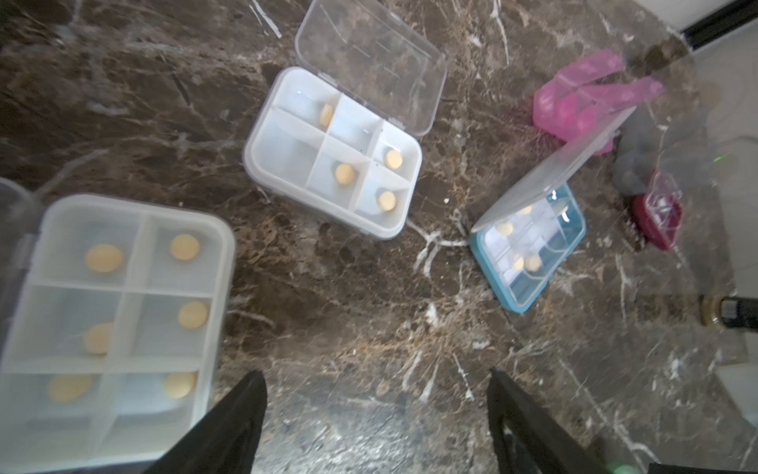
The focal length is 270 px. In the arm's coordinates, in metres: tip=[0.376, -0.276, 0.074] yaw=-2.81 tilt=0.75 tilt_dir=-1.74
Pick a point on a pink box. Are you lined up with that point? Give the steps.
Pink box: at (574, 102)
Going straight down, the gripper lands at: (331, 350)
Gap right in the picture: about 0.216 m
Gap up in the picture: about 0.188 m
Picture right, in the arm's axes = (cos(yaw), sin(yaw)) = (cos(-2.81), sin(-2.81)) = (-0.946, -0.326)
Picture up, in the arm's axes = (-sin(yaw), cos(yaw)) = (0.326, -0.946)
Move = gap right * picture right + gap up * picture up = 0.216 * (-0.946, -0.326) + 0.188 * (0.326, -0.946) = (-0.143, -0.248) m
Target = tip + move = (0.376, -0.276) + (-0.143, -0.248) = (0.233, -0.524) m
Distance to move = sqrt((-0.143)^2 + (-0.248)^2) = 0.286 m
Lined up (within 0.02 m)? 0.286 >= 0.02, so no
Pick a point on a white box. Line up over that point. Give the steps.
White box: at (332, 156)
Going straight down, the gripper lands at: (331, 350)
Gap right in the picture: about -0.005 m
Gap up in the picture: about 0.103 m
Picture right, in the arm's axes = (cos(yaw), sin(yaw)) = (cos(-2.81), sin(-2.81)) = (-0.946, -0.326)
Picture up, in the arm's axes = (-sin(yaw), cos(yaw)) = (0.326, -0.946)
Move = gap right * picture right + gap up * picture up = -0.005 * (-0.946, -0.326) + 0.103 * (0.326, -0.946) = (0.038, -0.096) m
Target = tip + move = (0.376, -0.276) + (0.038, -0.096) = (0.414, -0.372) m
Distance to move = sqrt(0.038^2 + (-0.096)^2) = 0.103 m
Lined up before moving (within 0.02 m)? 0.103 >= 0.02, so no
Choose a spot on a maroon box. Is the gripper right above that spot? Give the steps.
Maroon box: at (656, 217)
Going straight down, the gripper lands at: (331, 350)
Gap right in the picture: about 0.344 m
Gap up in the picture: about 0.099 m
Picture right, in the arm's axes = (cos(yaw), sin(yaw)) = (cos(-2.81), sin(-2.81)) = (-0.946, -0.326)
Picture up, in the arm's axes = (-sin(yaw), cos(yaw)) = (0.326, -0.946)
Move = gap right * picture right + gap up * picture up = 0.344 * (-0.946, -0.326) + 0.099 * (0.326, -0.946) = (-0.293, -0.206) m
Target = tip + move = (0.376, -0.276) + (-0.293, -0.206) = (0.083, -0.482) m
Distance to move = sqrt((-0.293)^2 + (-0.206)^2) = 0.358 m
Lined up (within 0.02 m)? 0.358 >= 0.02, so no
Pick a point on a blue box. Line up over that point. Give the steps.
Blue box: at (529, 246)
Going straight down, the gripper lands at: (331, 350)
Gap right in the picture: about 0.160 m
Gap up in the picture: about 0.062 m
Picture right, in the arm's axes = (cos(yaw), sin(yaw)) = (cos(-2.81), sin(-2.81)) = (-0.946, -0.326)
Picture up, in the arm's axes = (-sin(yaw), cos(yaw)) = (0.326, -0.946)
Move = gap right * picture right + gap up * picture up = 0.160 * (-0.946, -0.326) + 0.062 * (0.326, -0.946) = (-0.131, -0.111) m
Target = tip + move = (0.376, -0.276) + (-0.131, -0.111) = (0.245, -0.387) m
Distance to move = sqrt((-0.131)^2 + (-0.111)^2) = 0.172 m
Lined up before moving (within 0.02 m)? 0.172 >= 0.02, so no
